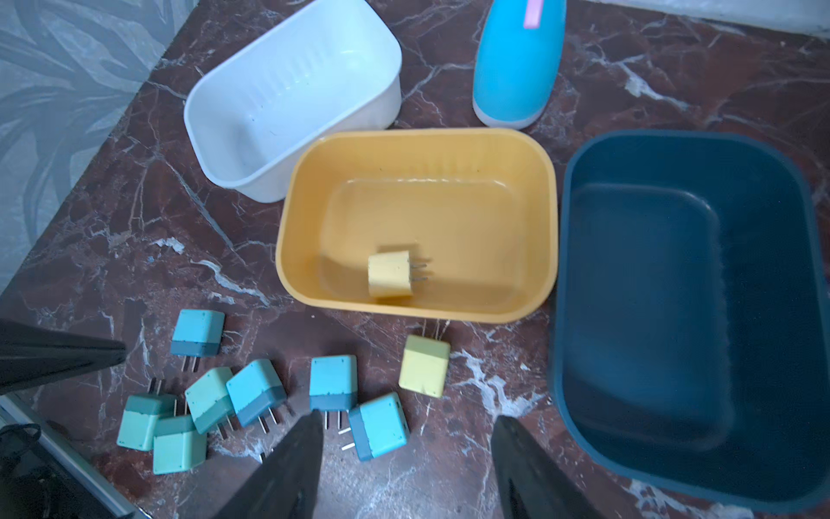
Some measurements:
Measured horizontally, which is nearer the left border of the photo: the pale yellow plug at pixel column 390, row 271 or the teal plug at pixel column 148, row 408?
the teal plug
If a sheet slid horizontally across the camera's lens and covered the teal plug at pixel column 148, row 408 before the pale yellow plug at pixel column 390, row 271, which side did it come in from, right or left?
left
